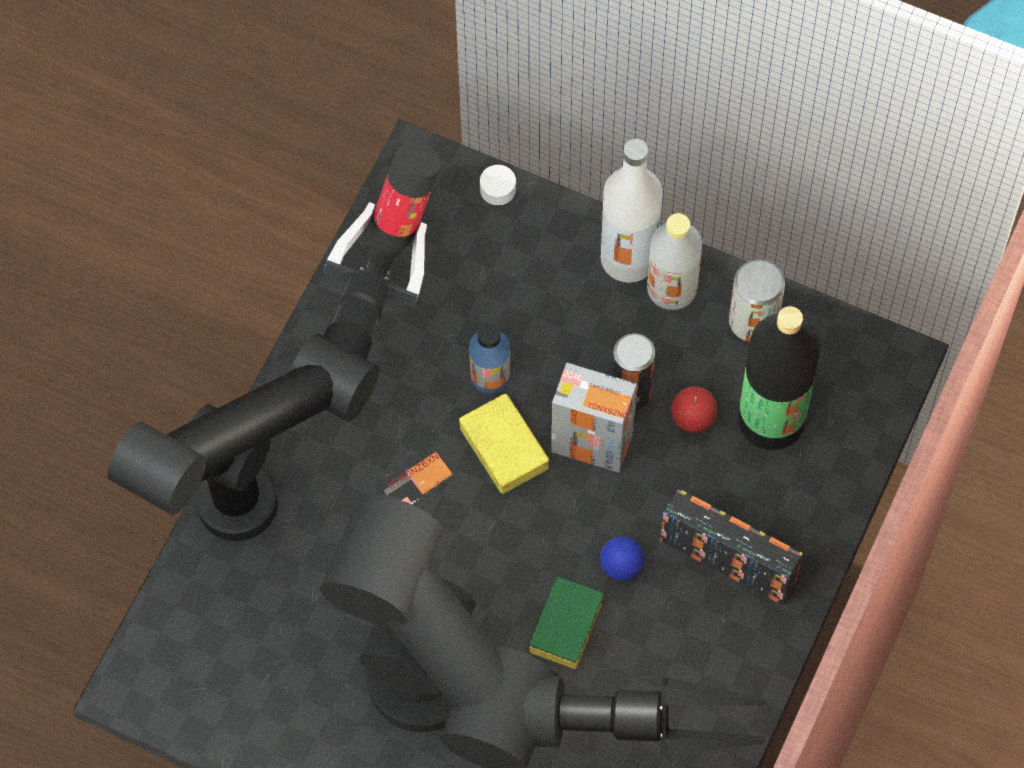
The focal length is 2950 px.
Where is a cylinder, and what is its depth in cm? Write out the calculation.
Position in the image: (497, 185)
Endpoints: (498, 165), (498, 204)
Size in pixels = 204 − 165 = 39 px
True size ≈ 5.4 cm
Distance = focal length × true size ÷ size in pixels = 2950 × 5.4 ÷ 39 = 408.5 cm
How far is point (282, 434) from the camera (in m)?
3.874
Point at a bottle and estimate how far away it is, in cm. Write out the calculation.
Position in the image: (630, 215)
Endpoints: (603, 208), (660, 212)
Size in pixels = √((660 − 603)² + (212 − 208)²) = 57 px
True size ≈ 7.3 cm
Distance = focal length × true size ÷ size in pixels = 2950 × 7.3 ÷ 57 = 377.8 cm
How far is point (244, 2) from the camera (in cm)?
517.4
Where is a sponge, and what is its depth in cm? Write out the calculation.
Position in the image: (504, 444)
Endpoints: (480, 407), (527, 481)
Size in pixels = √((527 − 480)² + (481 − 407)²) = 88 px
True size ≈ 11.7 cm
Distance = focal length × true size ÷ size in pixels = 2950 × 11.7 ÷ 88 = 392.2 cm
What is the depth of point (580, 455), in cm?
383.8
